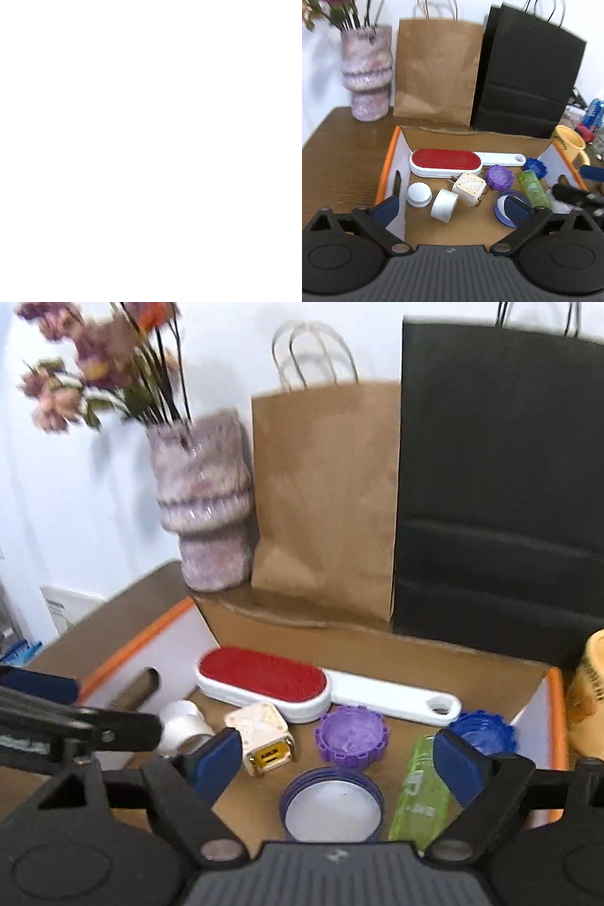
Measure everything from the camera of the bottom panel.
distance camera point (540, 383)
Point (540, 383) sits about 24 cm away.
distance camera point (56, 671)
Point (56, 671) sits about 42 cm away.
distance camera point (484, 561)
Point (484, 561) sits about 34 cm away.
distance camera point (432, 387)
Point (432, 387) sits about 29 cm away.
